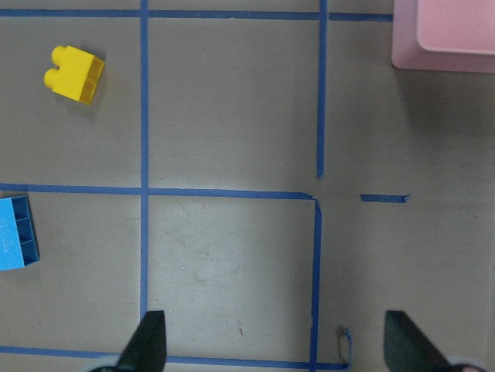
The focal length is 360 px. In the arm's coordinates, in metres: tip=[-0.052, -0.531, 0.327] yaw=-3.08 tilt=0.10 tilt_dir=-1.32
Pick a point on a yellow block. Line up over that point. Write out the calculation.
Yellow block: pixel (74, 80)
Spot straight below the gripper: (265, 225)
Error right in the picture ~ -0.241 m
Error up in the picture ~ 0.195 m
Picture right, in the arm's axes = (cos(yaw), sin(yaw)) = (cos(-3.08), sin(-3.08)) = (-0.998, -0.062)
Picture up, in the arm's axes = (-sin(yaw), cos(yaw)) = (0.062, -0.998)
Move = error right * picture right + error up * picture up = -0.241 * (-0.998, -0.062) + 0.195 * (0.062, -0.998) = (0.253, -0.180) m
Target = tip + move = (-0.052, -0.531) + (0.253, -0.180) = (0.201, -0.711) m
Distance to move = sqrt(0.253**2 + (-0.180)**2) = 0.310 m
Already lined up (within 0.02 m)? 0.310 >= 0.02, so no
